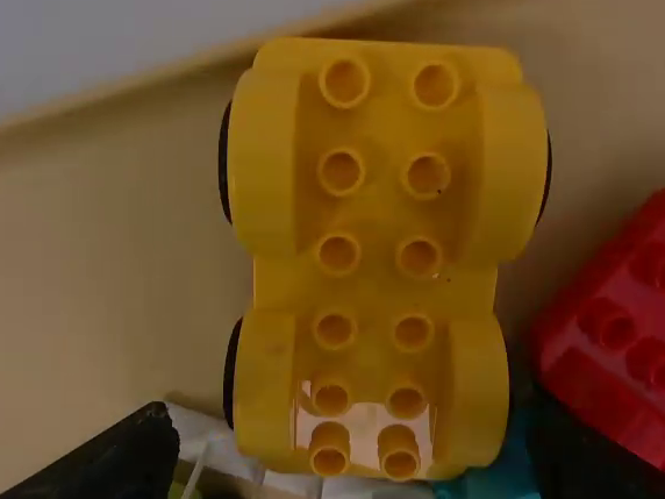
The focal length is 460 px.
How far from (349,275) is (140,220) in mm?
58

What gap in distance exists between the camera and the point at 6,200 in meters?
0.116

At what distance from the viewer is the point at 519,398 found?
117 mm

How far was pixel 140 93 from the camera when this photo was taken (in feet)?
0.361

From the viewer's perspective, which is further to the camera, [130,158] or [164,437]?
[130,158]

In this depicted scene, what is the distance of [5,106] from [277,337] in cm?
8.7

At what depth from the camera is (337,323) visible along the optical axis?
0.098m

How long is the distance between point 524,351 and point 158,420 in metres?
0.091

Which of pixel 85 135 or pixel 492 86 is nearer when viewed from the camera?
pixel 492 86

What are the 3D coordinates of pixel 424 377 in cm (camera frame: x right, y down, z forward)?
(2.0, 2.8, 9.9)

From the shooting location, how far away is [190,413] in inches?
4.90

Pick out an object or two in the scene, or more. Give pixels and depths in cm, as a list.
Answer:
- red block [653, 329]: 9.6 cm

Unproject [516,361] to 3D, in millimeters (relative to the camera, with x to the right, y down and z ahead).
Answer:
(50, 30, 120)

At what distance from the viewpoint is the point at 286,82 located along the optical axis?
0.084m

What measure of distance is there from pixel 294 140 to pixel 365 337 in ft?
0.145

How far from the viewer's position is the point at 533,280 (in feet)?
0.380

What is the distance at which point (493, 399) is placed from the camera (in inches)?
3.54

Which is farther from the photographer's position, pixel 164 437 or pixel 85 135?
pixel 85 135
